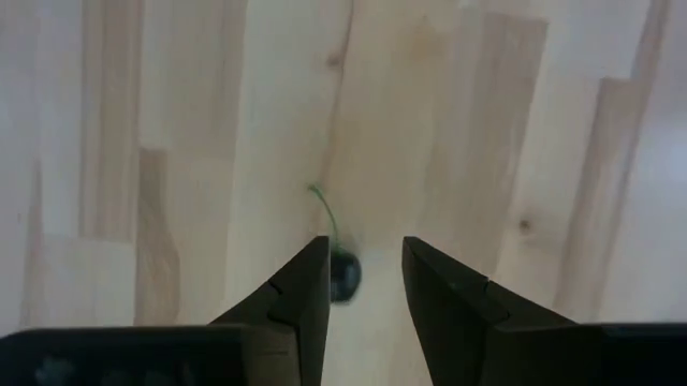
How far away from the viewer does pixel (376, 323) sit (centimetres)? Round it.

19 centimetres or so.

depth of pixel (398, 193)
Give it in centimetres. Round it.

Its depth is about 17 centimetres.

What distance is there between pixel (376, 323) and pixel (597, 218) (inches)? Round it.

5 inches

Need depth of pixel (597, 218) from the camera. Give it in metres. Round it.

About 0.18 metres from the camera.

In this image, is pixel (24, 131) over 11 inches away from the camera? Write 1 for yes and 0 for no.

0

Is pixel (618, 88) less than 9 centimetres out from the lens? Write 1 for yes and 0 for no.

0

